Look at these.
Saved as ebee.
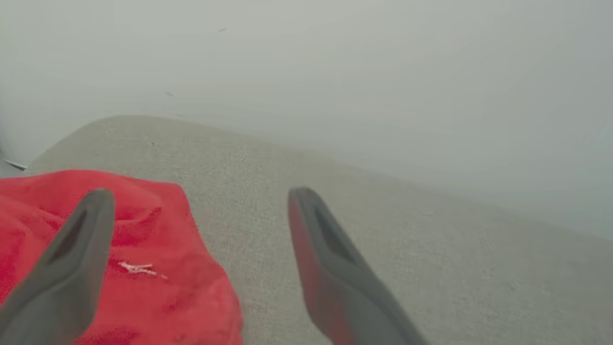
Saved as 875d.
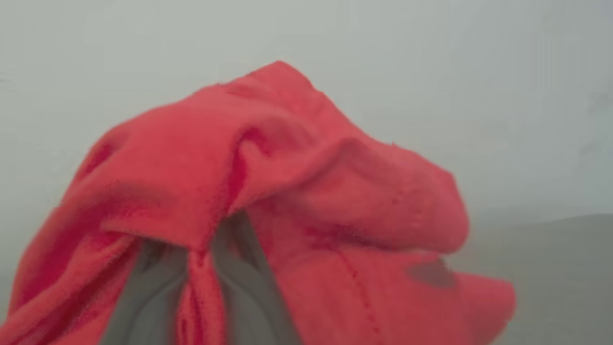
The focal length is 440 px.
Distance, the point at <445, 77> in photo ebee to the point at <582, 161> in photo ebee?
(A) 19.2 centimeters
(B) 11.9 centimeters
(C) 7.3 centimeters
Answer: (A) 19.2 centimeters
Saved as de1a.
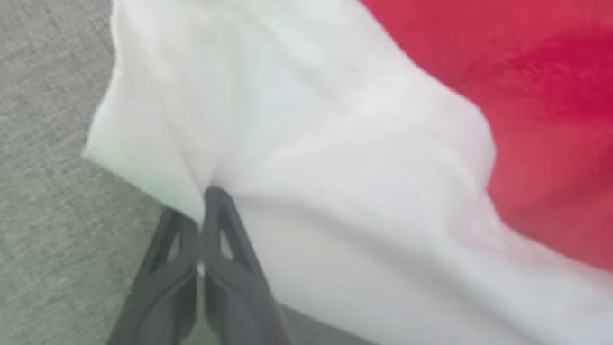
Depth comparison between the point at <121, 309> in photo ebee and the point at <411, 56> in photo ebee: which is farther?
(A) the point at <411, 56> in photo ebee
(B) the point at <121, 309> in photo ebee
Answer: (A) the point at <411, 56> in photo ebee
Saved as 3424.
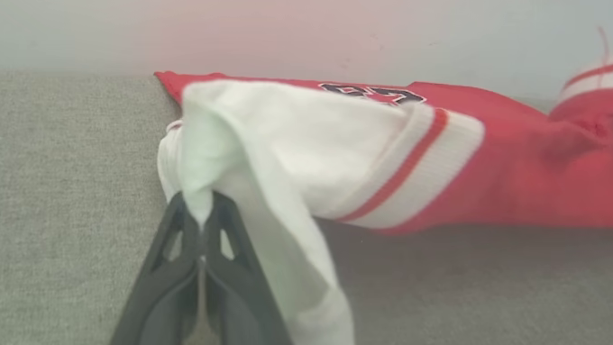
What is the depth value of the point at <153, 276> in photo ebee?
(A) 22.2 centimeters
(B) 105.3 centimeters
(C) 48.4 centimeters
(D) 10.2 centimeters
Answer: (A) 22.2 centimeters
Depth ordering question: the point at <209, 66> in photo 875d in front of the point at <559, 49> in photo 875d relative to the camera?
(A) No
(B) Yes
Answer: (B) Yes
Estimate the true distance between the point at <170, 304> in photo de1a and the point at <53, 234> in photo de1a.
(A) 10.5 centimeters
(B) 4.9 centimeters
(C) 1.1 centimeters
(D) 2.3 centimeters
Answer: (B) 4.9 centimeters
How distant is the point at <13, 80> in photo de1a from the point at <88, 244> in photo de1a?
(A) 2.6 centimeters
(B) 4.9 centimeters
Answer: (B) 4.9 centimeters
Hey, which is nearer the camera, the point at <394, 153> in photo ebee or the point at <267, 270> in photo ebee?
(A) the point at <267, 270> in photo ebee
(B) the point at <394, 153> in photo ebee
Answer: (A) the point at <267, 270> in photo ebee
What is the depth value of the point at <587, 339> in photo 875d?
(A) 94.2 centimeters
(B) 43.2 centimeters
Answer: (B) 43.2 centimeters
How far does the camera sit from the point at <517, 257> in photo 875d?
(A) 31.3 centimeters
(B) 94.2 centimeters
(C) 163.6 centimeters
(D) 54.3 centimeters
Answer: (D) 54.3 centimeters
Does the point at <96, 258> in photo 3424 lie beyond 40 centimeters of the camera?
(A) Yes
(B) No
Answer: (B) No
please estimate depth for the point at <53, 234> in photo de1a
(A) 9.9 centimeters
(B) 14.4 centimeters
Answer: (A) 9.9 centimeters
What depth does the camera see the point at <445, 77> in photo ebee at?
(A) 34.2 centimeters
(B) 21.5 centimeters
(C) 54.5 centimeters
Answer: (C) 54.5 centimeters
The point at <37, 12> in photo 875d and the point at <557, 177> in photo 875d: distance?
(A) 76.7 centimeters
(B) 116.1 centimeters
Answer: (A) 76.7 centimeters
